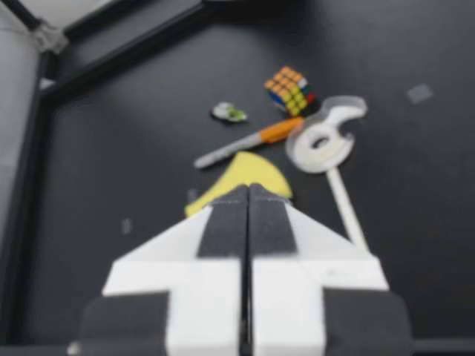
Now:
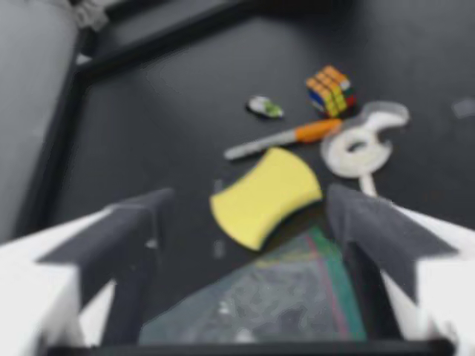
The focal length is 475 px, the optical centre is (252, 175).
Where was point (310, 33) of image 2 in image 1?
[267, 35]
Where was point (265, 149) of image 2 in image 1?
[233, 154]
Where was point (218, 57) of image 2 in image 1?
[180, 68]
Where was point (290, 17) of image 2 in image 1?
[246, 21]
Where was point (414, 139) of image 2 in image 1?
[374, 128]
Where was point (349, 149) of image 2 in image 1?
[313, 145]
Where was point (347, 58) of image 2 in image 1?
[304, 57]
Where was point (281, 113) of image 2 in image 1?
[245, 116]
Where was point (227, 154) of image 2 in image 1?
[197, 163]
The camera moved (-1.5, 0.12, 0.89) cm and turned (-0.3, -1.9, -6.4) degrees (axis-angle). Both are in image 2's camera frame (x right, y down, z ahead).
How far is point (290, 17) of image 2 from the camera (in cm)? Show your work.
In image 1: (246, 21)
Lens distortion: small
Corrected for the turn = (246, 21) rotated by (0.3, 1.9, 6.4) degrees = (279, 19)
Disparity in x = 279 - 290 = -11 px
Pixels from centre = 279 - 252 = 27 px
Depth = (focal length * move right - pixels from centre * move ahead) / disparity = (475 * (-1.5) - 27 * 0.89) / (-11) = (-712.5 - 24.03) / (-11) = -736.53 / (-11) = 67.0 cm
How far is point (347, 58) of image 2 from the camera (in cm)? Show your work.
In image 1: (304, 57)
Lens distortion: small
Corrected for the turn = (304, 57) rotated by (0.3, 1.9, 6.4) degrees = (333, 61)
Disparity in x = 333 - 347 = -14 px
Pixels from centre = 333 - 252 = 81 px
Depth = (focal length * move right - pixels from centre * move ahead) / disparity = (475 * (-1.5) - 81 * 0.89) / (-14) = (-712.5 - 72.09) / (-14) = -784.59 / (-14) = 56.0 cm
